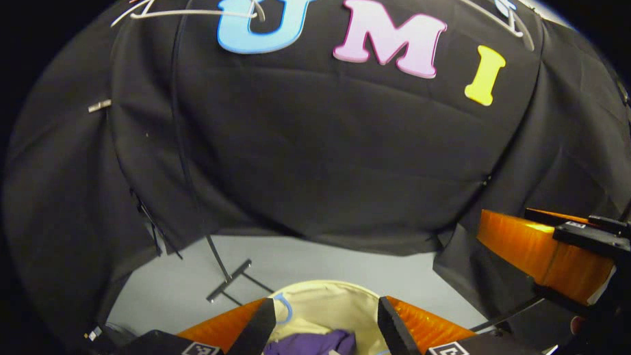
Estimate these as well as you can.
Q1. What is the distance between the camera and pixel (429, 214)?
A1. Roughly 930 millimeters

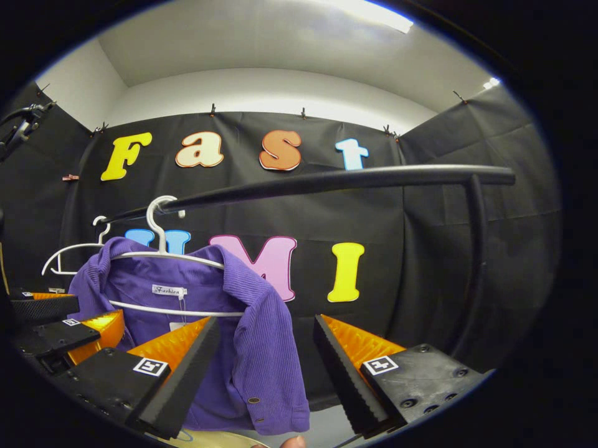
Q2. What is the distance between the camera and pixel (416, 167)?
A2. Roughly 136 millimeters

